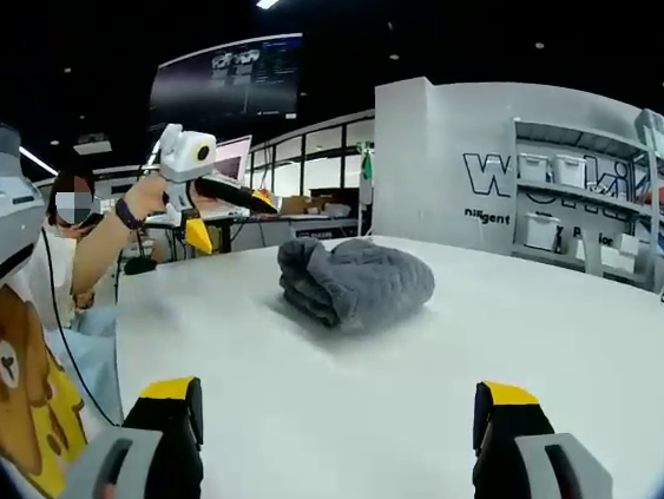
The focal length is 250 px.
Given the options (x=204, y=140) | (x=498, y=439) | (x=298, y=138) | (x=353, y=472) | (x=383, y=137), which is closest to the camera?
(x=498, y=439)

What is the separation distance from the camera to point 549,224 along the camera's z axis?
4.513ft

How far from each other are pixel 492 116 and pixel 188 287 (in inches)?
113.68

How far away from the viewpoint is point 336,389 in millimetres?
190

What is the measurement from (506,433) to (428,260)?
0.735 m

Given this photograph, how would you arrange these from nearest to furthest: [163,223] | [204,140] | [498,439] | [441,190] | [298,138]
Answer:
[498,439]
[204,140]
[163,223]
[441,190]
[298,138]

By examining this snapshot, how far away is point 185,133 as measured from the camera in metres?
0.284

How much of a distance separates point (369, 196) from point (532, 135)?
1857 millimetres

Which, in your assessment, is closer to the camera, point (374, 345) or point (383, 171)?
point (374, 345)

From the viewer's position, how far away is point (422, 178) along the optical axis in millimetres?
2509

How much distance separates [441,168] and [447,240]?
77.4cm

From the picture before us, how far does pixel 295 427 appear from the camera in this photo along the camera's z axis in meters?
0.145

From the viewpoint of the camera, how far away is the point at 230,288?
444 mm

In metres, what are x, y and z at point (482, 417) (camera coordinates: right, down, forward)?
(0.064, 0.070, 0.073)

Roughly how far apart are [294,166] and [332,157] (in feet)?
3.414

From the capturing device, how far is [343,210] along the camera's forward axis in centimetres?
289.4

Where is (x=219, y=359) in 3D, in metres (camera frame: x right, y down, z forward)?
(-0.118, 0.113, 0.223)

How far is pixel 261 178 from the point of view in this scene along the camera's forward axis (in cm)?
559.7

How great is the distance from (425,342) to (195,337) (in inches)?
11.01

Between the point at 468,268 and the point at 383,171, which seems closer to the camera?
the point at 468,268

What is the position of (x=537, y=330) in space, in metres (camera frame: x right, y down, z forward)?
(0.302, 0.114, 0.258)

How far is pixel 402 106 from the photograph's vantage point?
2.510 m

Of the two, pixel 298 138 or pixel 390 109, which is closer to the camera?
pixel 390 109
